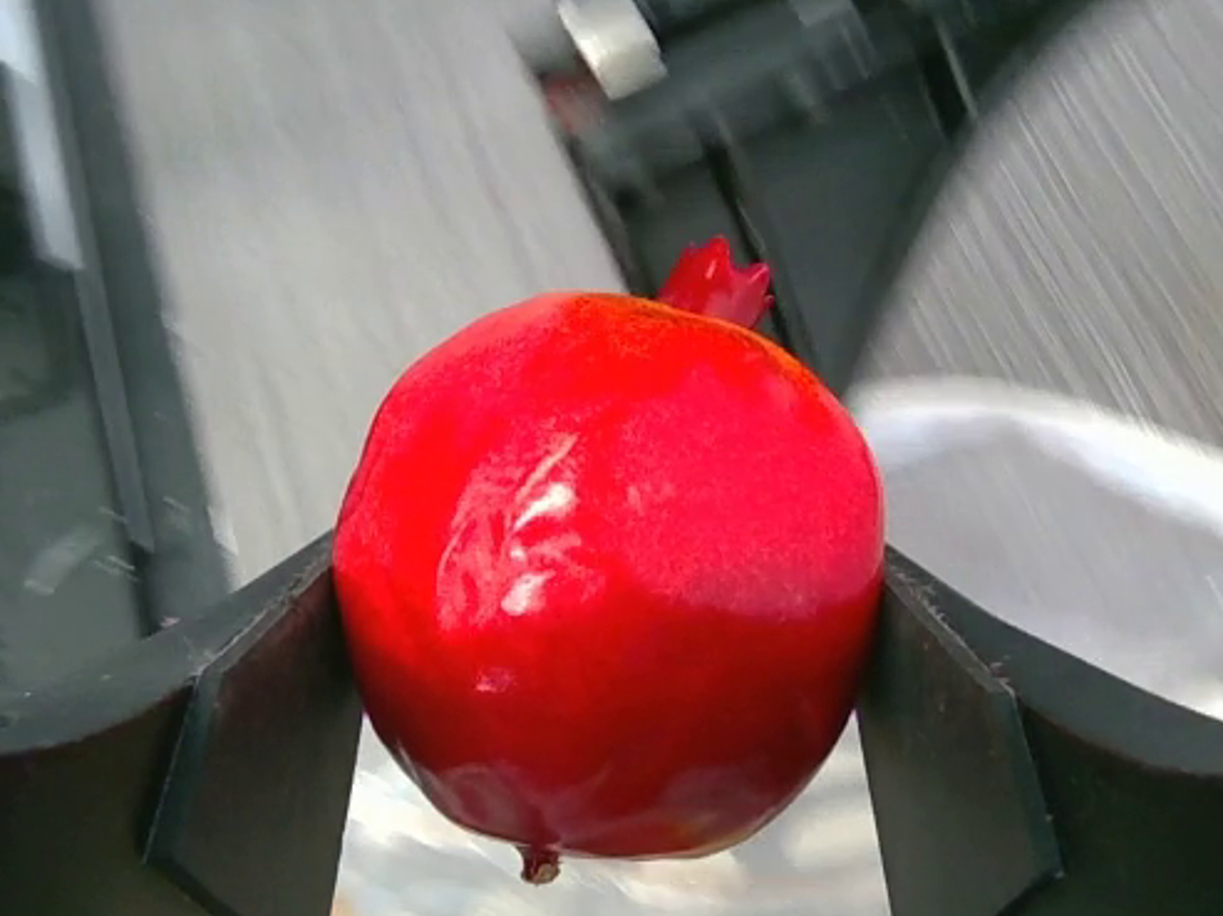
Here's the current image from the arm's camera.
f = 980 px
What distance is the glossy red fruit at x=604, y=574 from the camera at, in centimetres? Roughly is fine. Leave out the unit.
10
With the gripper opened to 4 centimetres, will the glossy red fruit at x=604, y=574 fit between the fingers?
No
